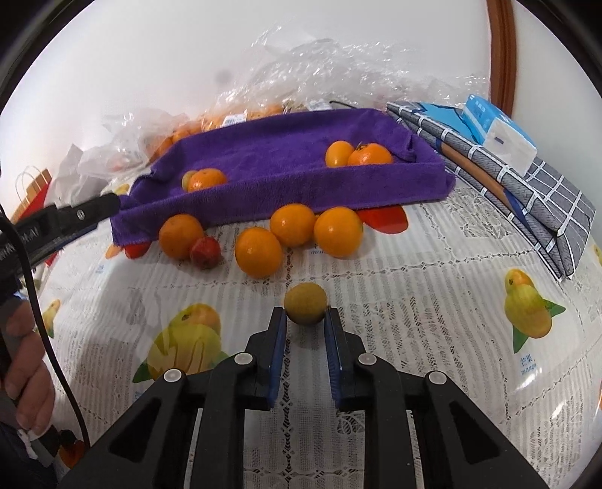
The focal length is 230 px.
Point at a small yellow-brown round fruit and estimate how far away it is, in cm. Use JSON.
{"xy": [306, 301], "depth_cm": 12.0}
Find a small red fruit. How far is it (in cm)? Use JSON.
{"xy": [205, 252], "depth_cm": 15.8}
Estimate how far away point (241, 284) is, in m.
0.156
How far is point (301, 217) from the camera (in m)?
0.158
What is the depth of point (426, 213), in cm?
18.5
